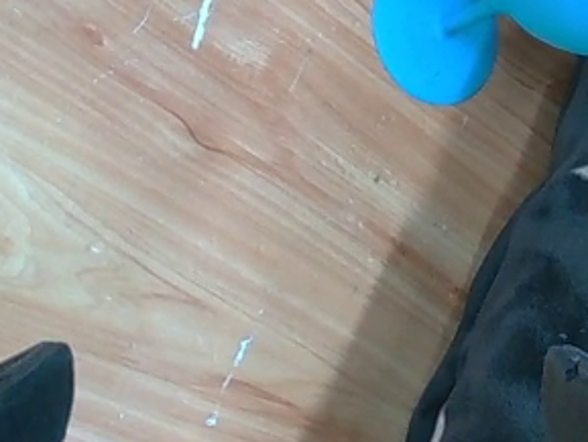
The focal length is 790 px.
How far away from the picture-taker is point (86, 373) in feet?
1.043

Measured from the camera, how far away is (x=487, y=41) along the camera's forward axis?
407 millimetres

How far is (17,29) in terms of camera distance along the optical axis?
31.3 centimetres

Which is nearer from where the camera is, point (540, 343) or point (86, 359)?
point (540, 343)

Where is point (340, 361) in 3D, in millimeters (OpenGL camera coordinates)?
(22, -66, -367)

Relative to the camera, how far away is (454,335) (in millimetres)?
395

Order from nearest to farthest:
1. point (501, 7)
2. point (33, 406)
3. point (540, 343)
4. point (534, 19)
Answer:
point (33, 406), point (540, 343), point (534, 19), point (501, 7)

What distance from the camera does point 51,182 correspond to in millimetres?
316

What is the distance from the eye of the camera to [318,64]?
1.207 ft

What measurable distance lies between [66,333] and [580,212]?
0.685ft

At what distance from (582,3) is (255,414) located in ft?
0.699

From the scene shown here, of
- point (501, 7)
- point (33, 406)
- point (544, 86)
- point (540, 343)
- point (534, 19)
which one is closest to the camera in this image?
point (33, 406)

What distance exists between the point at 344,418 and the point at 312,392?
0.022 metres

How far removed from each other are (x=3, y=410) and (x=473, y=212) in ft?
1.031

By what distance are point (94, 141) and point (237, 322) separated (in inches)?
3.80

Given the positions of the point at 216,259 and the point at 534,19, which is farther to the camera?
the point at 216,259

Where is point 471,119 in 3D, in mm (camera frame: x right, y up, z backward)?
(91, 52, -404)

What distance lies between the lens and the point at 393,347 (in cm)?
38.0

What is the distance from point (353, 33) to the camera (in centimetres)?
37.6

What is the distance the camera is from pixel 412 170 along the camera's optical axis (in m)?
0.388

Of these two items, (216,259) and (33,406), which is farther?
(216,259)

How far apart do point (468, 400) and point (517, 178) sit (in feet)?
0.513

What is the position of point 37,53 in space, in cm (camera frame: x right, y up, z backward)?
(-9.9, 6.4, -31.6)
